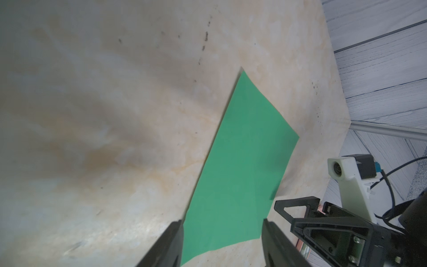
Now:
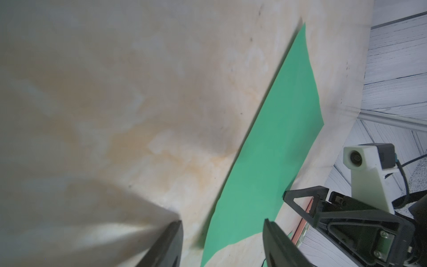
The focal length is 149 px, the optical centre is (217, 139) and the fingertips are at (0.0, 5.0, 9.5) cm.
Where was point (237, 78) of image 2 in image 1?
[187, 107]
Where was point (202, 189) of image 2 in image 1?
[166, 193]
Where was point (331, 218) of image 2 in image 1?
[306, 223]
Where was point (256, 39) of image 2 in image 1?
[199, 80]
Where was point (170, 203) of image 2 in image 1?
[137, 203]
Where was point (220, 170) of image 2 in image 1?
[182, 178]
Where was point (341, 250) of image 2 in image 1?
[318, 254]
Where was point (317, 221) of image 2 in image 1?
[293, 225]
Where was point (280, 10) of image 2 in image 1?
[219, 57]
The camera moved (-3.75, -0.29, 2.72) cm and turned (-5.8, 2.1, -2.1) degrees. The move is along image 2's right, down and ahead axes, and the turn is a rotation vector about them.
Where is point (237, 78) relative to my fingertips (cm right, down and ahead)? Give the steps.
In image 1: (187, 107)
Lens distortion: small
Corrected for the turn = (187, 107) rotated by (5.8, -2.1, 2.1) degrees = (182, 89)
Disparity in x = 182 - 237 = -55 px
Pixels from centre = 182 - 217 = -35 px
Depth = (focal length * move right - pixels from centre * move ahead) / disparity = (149 * (-3.75) - (-35) * 2.72) / (-55) = (-558.75 - (-95.2)) / (-55) = -463.55 / (-55) = 8.4 cm
Right of the camera ≈ 1.2 cm
Down from the camera ≈ -3.2 cm
From the fingertips = (right, down, depth) - fingertips = (1.2, -3.2, 8.4) - (0.0, 5.0, 9.5) = (1.2, -8.2, -1.1) cm
If I closed now, would that point be between the fingertips? no
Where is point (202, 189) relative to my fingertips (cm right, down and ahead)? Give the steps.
In image 1: (166, 193)
Lens distortion: small
Corrected for the turn = (166, 193) rotated by (5.8, -2.1, 2.1) degrees = (160, 175)
Disparity in x = 160 - 202 = -42 px
Pixels from centre = 160 - 217 = -57 px
Depth = (focal length * move right - pixels from centre * move ahead) / disparity = (149 * (-3.75) - (-57) * 2.72) / (-42) = (-558.75 - (-155.04)) / (-42) = -403.71 / (-42) = 9.6 cm
Right of the camera ≈ -0.9 cm
Down from the camera ≈ 3.0 cm
From the fingertips = (right, down, depth) - fingertips = (-0.9, 3.0, 9.6) - (0.0, 5.0, 9.5) = (-0.9, -2.0, 0.1) cm
If I closed now, would that point be between the fingertips? maybe
